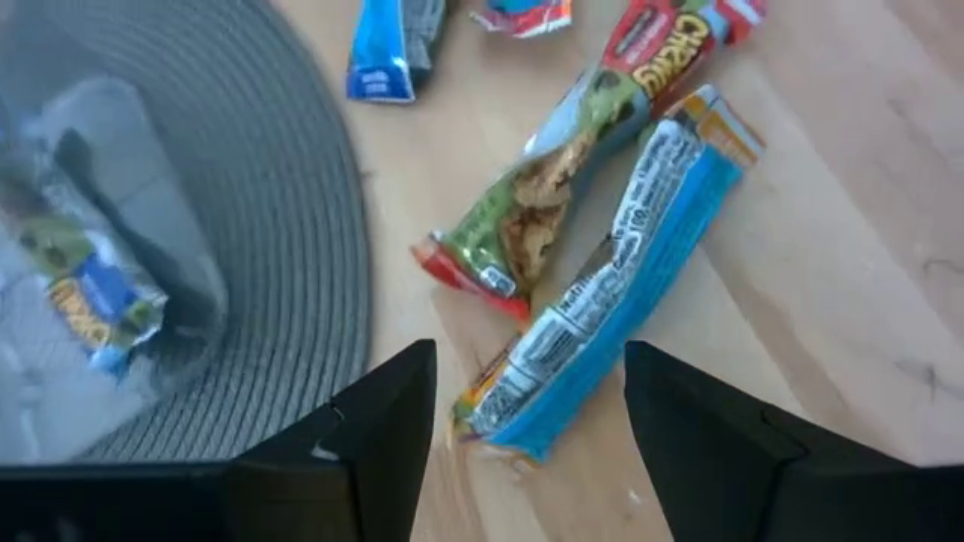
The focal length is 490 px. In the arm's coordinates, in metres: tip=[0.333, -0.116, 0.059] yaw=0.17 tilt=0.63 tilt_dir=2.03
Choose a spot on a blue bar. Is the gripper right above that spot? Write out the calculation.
Blue bar: at (603, 307)
Going straight down, the gripper lands at: (543, 368)
Error right in the image ≈ 0.018 m
Error up in the image ≈ 0.016 m
Image right, in the arm's axes = (cos(yaw), sin(yaw)) = (cos(0.17), sin(0.17)) = (0.986, 0.169)
Image up, in the arm's axes = (-sin(yaw), cos(yaw)) = (-0.169, 0.986)
Move = error right × image right + error up × image up = 0.018 × (0.986, 0.169) + 0.016 × (-0.169, 0.986) = (0.015, 0.019) m
New position = tip + move = (0.333, -0.116) + (0.015, 0.019) = (0.348, -0.097) m
Length of the move = √(0.015² + 0.019²) = 0.024 m
Lined up (within 0.02 m)? 0.024 ≥ 0.02, so no
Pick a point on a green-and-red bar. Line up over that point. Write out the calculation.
Green-and-red bar: at (550, 204)
Going straight down, the gripper lands at: (543, 368)
Error right in the image ≈ 0.004 m
Error up in the image ≈ 0.047 m
Image right, in the arm's axes = (cos(yaw), sin(yaw)) = (cos(0.17), sin(0.17)) = (0.986, 0.169)
Image up, in the arm's axes = (-sin(yaw), cos(yaw)) = (-0.169, 0.986)
Move = error right × image right + error up × image up = 0.004 × (0.986, 0.169) + 0.047 × (-0.169, 0.986) = (-0.004, 0.047) m
New position = tip + move = (0.333, -0.116) + (-0.004, 0.047) = (0.329, -0.069) m
Length of the move = √((-0.004)² + 0.047²) = 0.047 m
Lined up already (within 0.02 m)? 0.047 ≥ 0.02, so no
